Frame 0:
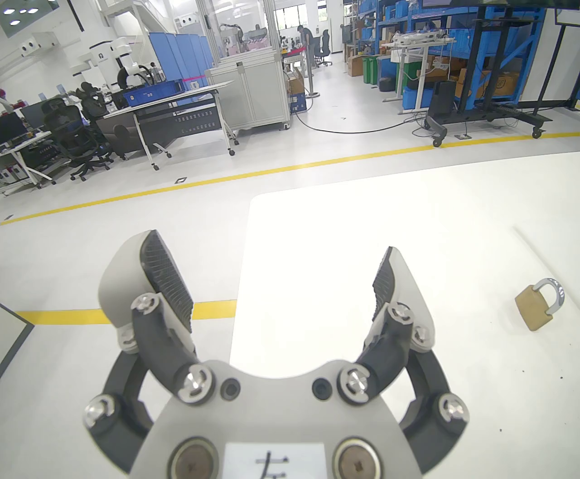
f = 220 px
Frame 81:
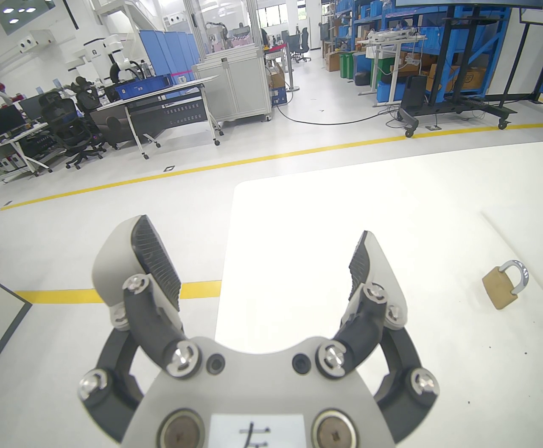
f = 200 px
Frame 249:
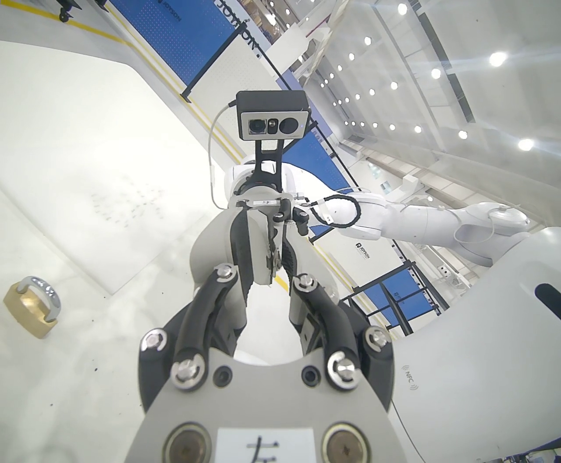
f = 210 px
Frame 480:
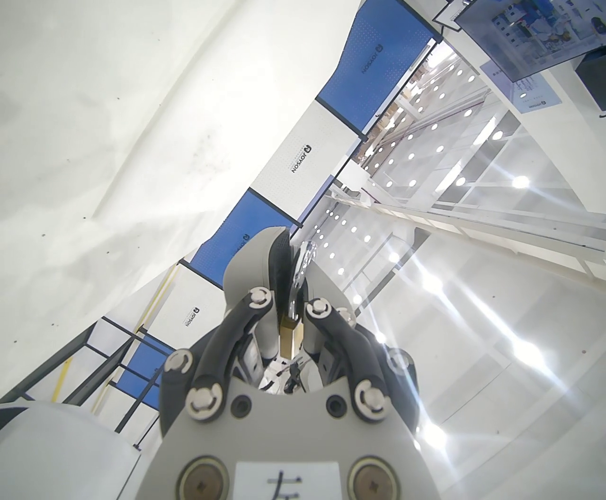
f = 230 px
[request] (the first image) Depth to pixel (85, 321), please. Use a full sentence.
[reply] Seen from the camera, pixel (85, 321) lies at a depth of 127 cm.
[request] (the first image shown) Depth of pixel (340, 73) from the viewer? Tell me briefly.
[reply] Pixel (340, 73) lies at roughly 460 cm from the camera.
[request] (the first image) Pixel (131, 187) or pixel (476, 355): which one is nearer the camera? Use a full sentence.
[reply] The nearer to the camera, of pixel (131, 187) and pixel (476, 355), is pixel (476, 355).
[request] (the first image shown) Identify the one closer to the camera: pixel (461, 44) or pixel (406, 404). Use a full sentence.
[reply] In the depth comparison of pixel (461, 44) and pixel (406, 404), the closer one is pixel (406, 404).
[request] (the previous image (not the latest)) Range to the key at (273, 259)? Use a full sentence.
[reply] Relative to the camera, the key at (273, 259) sits at a depth of 17 cm.
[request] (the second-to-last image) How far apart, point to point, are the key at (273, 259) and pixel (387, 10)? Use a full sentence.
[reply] The actual distance between the key at (273, 259) and pixel (387, 10) is close to 814 cm.
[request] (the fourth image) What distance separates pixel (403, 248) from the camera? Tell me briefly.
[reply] In camera coordinates, pixel (403, 248) has a depth of 907 cm.
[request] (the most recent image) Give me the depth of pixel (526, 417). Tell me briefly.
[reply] In camera coordinates, pixel (526, 417) has a depth of 510 cm.
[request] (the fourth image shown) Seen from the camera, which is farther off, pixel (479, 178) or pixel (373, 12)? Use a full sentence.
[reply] Of the two, pixel (479, 178) and pixel (373, 12), the farther is pixel (479, 178).
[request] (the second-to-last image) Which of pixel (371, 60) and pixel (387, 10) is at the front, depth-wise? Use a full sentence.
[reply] When pixel (371, 60) and pixel (387, 10) are compared by distance to the camera, the closer is pixel (387, 10).
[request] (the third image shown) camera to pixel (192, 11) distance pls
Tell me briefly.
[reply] The distance from the camera to pixel (192, 11) is 224 cm.
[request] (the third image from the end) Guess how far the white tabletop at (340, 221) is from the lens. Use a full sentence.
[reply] The z-distance from the camera to the white tabletop at (340, 221) is 38 cm.
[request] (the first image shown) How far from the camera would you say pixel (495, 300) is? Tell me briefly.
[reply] The camera is separated from pixel (495, 300) by 26 cm.
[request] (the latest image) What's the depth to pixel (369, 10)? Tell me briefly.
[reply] Pixel (369, 10) sits 241 cm from the camera.
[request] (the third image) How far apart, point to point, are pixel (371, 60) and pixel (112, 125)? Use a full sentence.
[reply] Taking depth into account, pixel (371, 60) and pixel (112, 125) are 859 cm apart.
